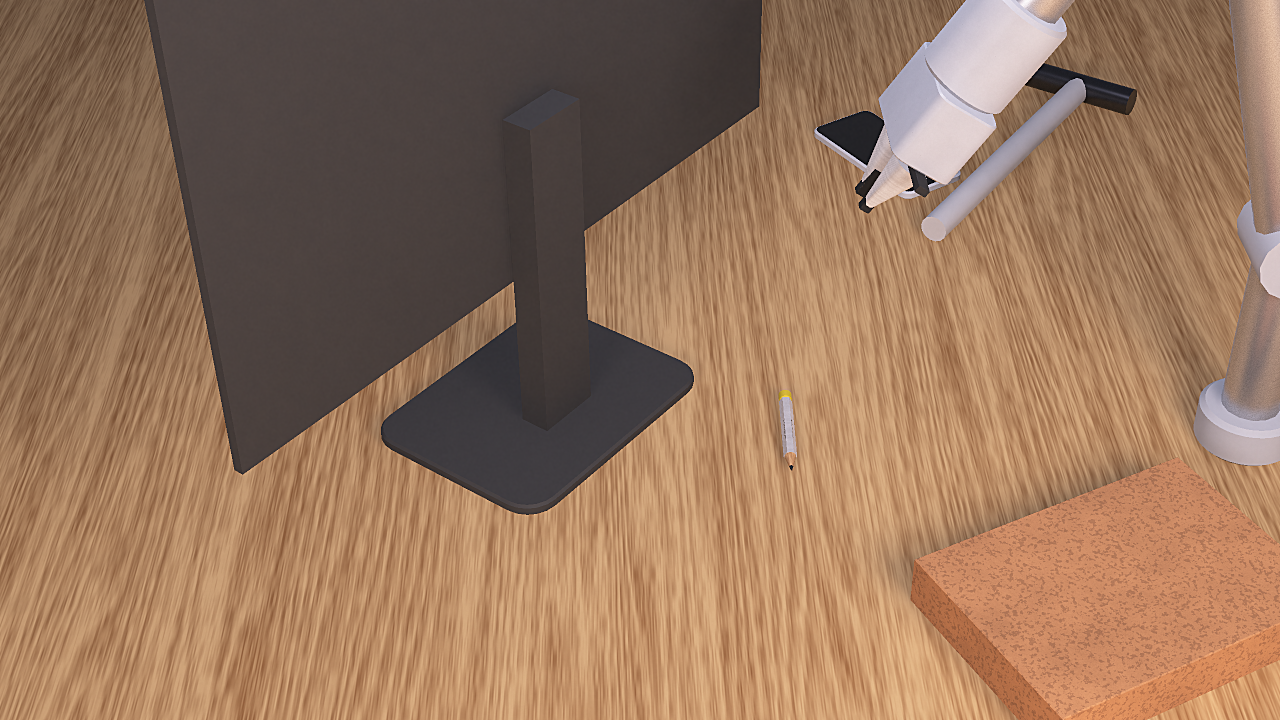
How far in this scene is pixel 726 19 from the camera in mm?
1501

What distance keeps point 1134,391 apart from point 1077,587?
0.29 metres

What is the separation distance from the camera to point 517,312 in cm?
140.3

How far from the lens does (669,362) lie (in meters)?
1.52

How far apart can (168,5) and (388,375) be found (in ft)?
1.81

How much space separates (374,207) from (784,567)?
1.289ft

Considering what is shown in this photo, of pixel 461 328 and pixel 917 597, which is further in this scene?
pixel 461 328

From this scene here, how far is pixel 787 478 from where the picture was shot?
142.1cm

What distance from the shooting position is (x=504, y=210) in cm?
134.8

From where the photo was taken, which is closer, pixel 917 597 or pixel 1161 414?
pixel 917 597

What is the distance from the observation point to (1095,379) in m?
1.51

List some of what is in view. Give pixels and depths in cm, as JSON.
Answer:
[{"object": "monitor", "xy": [435, 208], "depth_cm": 128.1}, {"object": "hammer", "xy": [1027, 139], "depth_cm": 177.4}]

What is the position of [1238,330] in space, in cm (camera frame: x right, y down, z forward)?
(44.7, -2.2, 138.8)

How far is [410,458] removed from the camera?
4.728 ft

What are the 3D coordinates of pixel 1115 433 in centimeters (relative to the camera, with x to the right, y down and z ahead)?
(37.3, 5.8, 145.9)

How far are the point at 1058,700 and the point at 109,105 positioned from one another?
117.9 cm

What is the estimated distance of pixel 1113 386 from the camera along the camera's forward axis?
1.51 meters

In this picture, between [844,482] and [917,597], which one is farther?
[844,482]
